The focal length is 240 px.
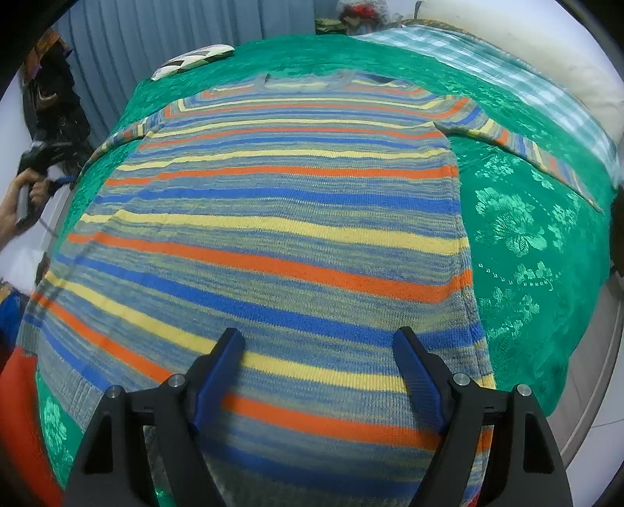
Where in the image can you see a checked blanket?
(507, 74)

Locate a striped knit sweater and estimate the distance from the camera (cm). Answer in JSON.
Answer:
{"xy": [281, 242], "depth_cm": 13.2}

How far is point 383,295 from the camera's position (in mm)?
110

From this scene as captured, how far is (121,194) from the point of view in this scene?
18.7 centimetres

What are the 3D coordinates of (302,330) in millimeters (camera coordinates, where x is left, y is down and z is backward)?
(6, 29, -107)

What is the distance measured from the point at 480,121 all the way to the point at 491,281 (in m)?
0.269

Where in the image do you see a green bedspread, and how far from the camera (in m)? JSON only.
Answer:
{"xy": [518, 242], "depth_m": 0.110}

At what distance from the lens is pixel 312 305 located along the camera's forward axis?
0.368 ft

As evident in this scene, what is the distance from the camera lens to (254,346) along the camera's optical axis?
10.5cm

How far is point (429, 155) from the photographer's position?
0.503 feet

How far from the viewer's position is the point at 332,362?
9.9 centimetres

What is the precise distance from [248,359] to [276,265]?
50 millimetres

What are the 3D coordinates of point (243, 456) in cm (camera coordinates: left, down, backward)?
(3.2, 8.5, -7.9)

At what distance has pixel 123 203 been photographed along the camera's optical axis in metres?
0.177

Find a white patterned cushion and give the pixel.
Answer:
(191,60)

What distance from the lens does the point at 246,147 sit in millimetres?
198

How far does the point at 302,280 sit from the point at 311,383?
49 mm

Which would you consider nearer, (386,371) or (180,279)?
(386,371)

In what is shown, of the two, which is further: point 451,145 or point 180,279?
point 451,145

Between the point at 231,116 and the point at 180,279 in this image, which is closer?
the point at 180,279
